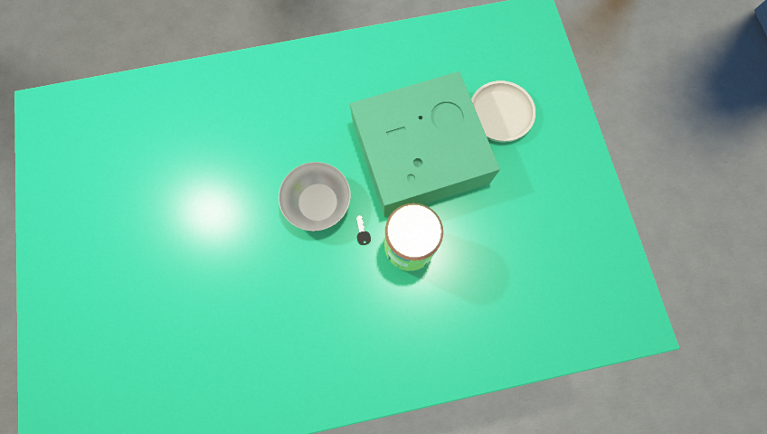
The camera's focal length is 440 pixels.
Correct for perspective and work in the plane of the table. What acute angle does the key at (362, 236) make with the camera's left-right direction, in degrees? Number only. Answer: 77
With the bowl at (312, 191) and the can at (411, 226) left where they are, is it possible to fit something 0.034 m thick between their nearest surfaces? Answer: yes
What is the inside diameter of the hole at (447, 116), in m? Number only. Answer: 0.047
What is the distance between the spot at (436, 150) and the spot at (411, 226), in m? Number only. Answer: 0.136
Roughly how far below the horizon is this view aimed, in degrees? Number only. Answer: 76
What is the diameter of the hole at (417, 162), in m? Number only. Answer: 0.014
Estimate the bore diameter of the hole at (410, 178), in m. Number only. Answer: 0.012
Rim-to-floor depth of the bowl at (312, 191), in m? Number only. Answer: 0.033
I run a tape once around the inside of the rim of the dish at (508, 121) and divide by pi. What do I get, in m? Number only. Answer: 0.095
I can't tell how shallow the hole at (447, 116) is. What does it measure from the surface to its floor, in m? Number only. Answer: 0.005
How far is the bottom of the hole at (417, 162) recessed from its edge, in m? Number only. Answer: 0.009
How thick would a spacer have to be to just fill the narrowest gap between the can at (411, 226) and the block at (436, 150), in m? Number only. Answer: 0.018
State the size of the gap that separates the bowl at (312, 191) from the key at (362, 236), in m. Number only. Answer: 0.025
